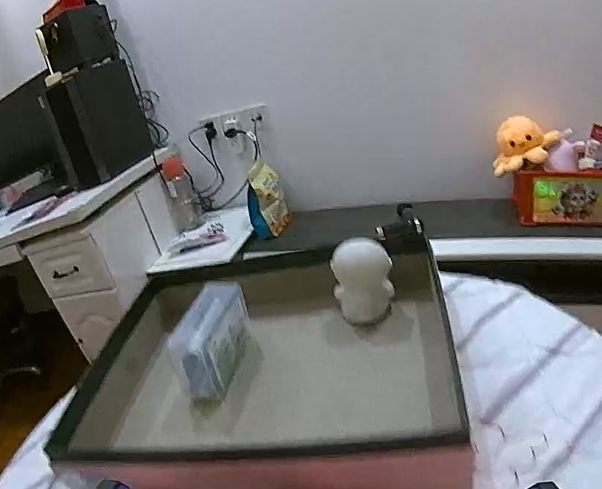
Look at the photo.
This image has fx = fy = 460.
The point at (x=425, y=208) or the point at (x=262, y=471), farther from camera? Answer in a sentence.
Seen from the camera, of the point at (x=425, y=208) and the point at (x=262, y=471) the further one is the point at (x=425, y=208).
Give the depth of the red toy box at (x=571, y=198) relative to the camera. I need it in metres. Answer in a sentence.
The estimated depth of the red toy box at (x=571, y=198) from the camera is 1.05 meters.
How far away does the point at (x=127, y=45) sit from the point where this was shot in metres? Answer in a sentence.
Relative to the camera, the point at (x=127, y=45) sits at a depth of 1.41 meters.
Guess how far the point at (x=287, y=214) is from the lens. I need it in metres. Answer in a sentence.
The depth of the point at (x=287, y=214) is 1.50 meters.
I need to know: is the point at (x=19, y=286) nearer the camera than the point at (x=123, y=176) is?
no
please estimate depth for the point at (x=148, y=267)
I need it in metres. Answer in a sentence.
By my estimate, the point at (x=148, y=267) is 1.35 meters from the camera.
